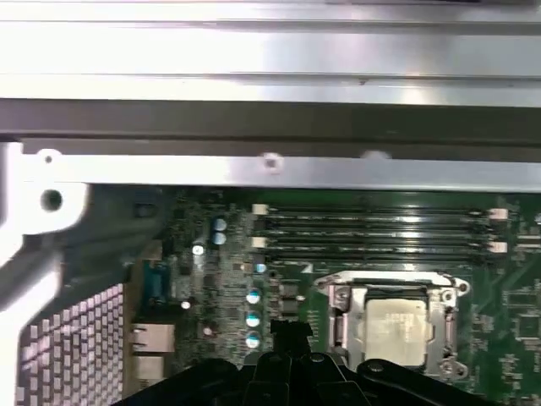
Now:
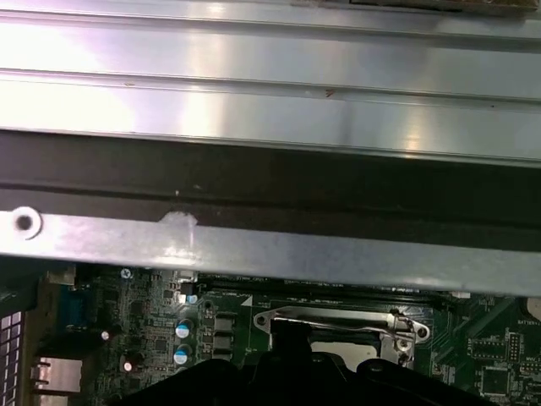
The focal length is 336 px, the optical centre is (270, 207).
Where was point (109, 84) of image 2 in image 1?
[166, 82]
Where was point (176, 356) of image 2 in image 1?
[248, 320]
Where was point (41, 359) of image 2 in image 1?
[138, 326]
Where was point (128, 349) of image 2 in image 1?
[203, 318]
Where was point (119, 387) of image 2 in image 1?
[197, 352]
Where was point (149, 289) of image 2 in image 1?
[219, 263]
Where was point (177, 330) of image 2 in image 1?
[249, 297]
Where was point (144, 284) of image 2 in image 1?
[214, 259]
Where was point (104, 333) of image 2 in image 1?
[184, 303]
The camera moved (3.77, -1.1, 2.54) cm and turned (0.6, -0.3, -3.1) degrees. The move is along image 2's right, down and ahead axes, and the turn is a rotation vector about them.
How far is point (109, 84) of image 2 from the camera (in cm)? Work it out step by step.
Match in image 1: (166, 82)
Lens distortion: small
Corrected for the turn = (166, 82) rotated by (-0.6, 0.3, 3.1) degrees = (175, 81)
Disparity in x = 175 − 109 = 66 px
Pixels from centre = 175 − 270 = -95 px
Depth = (focal length × move right − pixels from centre × move ahead) ÷ disparity = (336 × 3.77 − (-95) × 2.54) ÷ 66 = (1266.72 − (-241.3)) ÷ 66 = 1508.02 ÷ 66 = 22.8 cm
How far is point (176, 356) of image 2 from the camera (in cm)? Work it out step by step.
Match in image 1: (248, 320)
Lens distortion: small
Corrected for the turn = (248, 320) rotated by (-0.6, 0.3, 3.1) degrees = (243, 323)
Disparity in x = 243 − 176 = 67 px
Pixels from centre = 243 − 270 = -27 px
Depth = (focal length × move right − pixels from centre × move ahead) ÷ disparity = (336 × 3.77 − (-27) × 2.54) ÷ 67 = (1266.72 − (-68.58)) ÷ 67 = 1335.3 ÷ 67 = 19.9 cm
